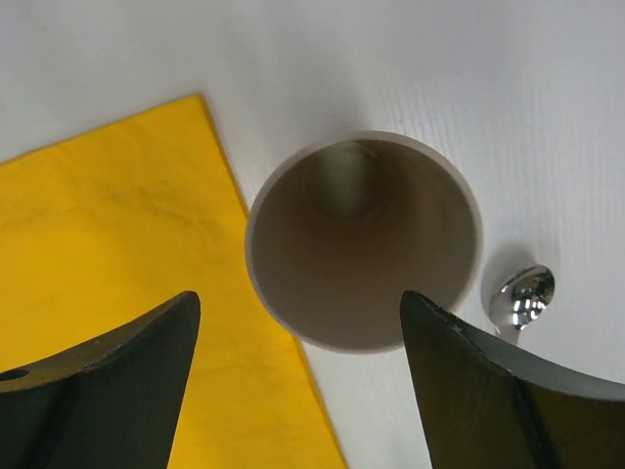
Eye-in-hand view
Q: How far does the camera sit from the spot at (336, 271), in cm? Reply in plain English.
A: The distance between the lens and the spot at (336, 271) is 21.5 cm.
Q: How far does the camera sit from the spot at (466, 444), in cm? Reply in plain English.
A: The distance between the lens and the spot at (466, 444) is 8.8 cm.
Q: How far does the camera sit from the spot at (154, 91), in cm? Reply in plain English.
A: The distance between the lens and the spot at (154, 91) is 25.3 cm.
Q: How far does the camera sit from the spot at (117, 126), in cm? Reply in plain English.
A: The distance between the lens and the spot at (117, 126) is 25.9 cm.
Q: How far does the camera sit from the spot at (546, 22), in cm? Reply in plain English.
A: The distance between the lens and the spot at (546, 22) is 23.7 cm.
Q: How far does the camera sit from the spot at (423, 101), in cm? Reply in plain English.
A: The distance between the lens and the spot at (423, 101) is 25.2 cm.
